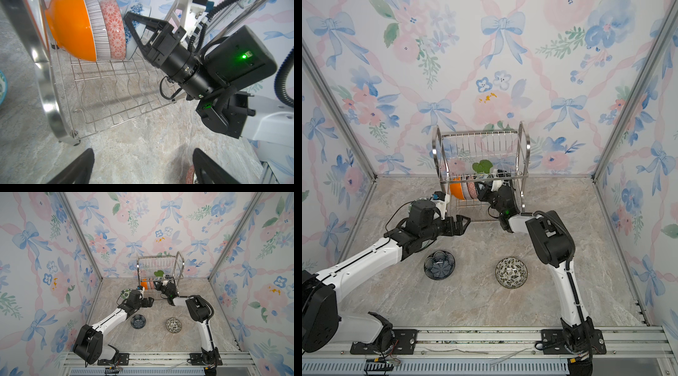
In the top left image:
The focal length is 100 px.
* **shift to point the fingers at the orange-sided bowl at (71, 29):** left 11.0 cm, then up 10.1 cm
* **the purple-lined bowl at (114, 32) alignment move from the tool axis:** left 5.3 cm, then up 9.8 cm
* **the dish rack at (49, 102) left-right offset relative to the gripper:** left 9.2 cm
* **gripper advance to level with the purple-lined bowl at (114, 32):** 15.7 cm
